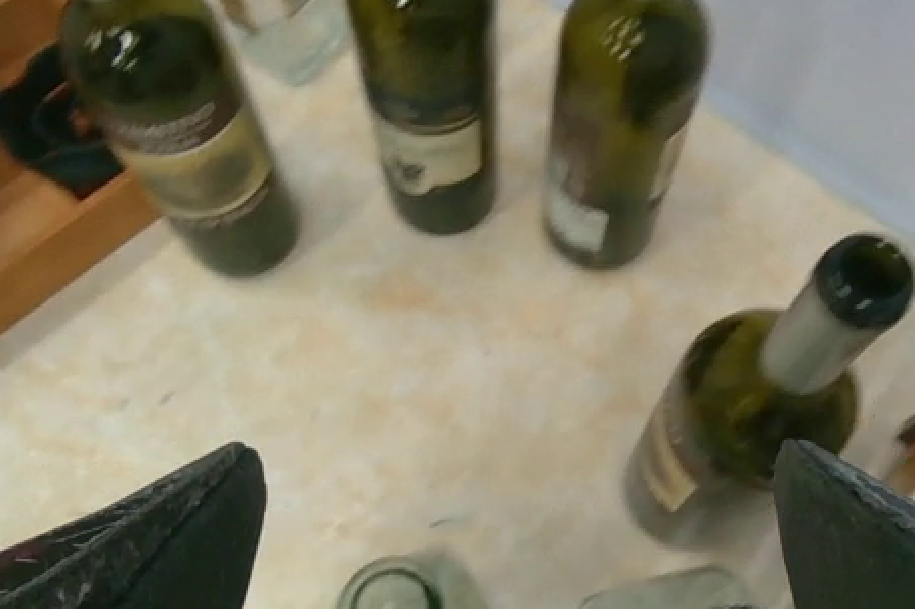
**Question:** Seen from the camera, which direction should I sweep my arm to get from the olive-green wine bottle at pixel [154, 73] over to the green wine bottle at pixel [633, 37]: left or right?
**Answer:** right

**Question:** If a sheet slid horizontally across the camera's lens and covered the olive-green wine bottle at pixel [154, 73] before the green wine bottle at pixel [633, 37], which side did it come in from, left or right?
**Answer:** left

